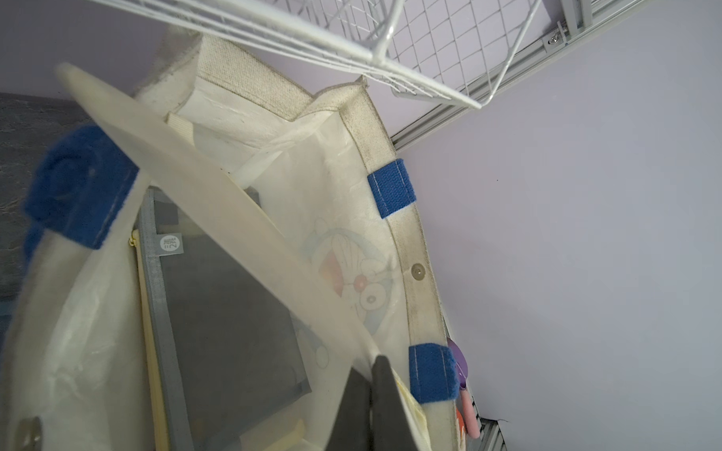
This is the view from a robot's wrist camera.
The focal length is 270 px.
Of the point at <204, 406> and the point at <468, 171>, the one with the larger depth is the point at <468, 171>.
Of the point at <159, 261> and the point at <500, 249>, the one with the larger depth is the point at <500, 249>.
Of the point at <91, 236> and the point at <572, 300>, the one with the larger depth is the point at <572, 300>.
